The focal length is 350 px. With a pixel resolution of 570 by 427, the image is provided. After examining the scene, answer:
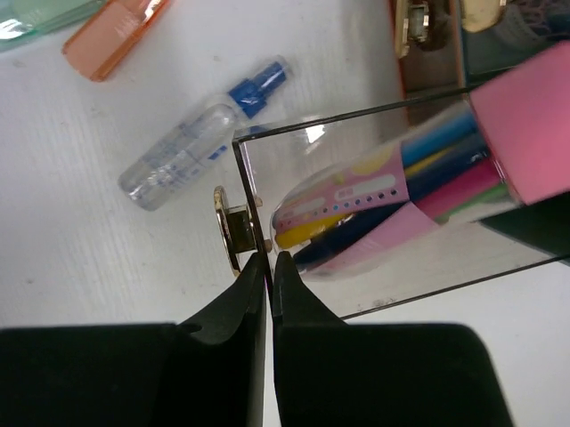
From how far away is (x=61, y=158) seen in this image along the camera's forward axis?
0.236 metres

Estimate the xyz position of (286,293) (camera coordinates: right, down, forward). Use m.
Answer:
(0.000, 0.022, 0.099)

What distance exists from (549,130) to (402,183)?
0.047 meters

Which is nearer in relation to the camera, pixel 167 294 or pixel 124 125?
pixel 124 125

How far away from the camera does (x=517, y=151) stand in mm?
110

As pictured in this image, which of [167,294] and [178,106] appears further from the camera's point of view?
[167,294]

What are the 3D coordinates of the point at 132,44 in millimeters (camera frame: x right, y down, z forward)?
(-97, -108, 220)

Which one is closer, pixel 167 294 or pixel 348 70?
pixel 348 70

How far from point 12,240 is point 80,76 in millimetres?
125

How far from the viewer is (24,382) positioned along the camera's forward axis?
31 millimetres

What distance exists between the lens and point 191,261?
26.7cm

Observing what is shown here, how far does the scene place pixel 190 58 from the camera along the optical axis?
232mm

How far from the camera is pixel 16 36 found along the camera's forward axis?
208mm

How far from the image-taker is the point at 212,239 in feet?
0.872

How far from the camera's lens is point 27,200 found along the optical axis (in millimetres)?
240

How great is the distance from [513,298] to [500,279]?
2.6cm

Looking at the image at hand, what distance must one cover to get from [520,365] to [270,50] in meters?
0.371
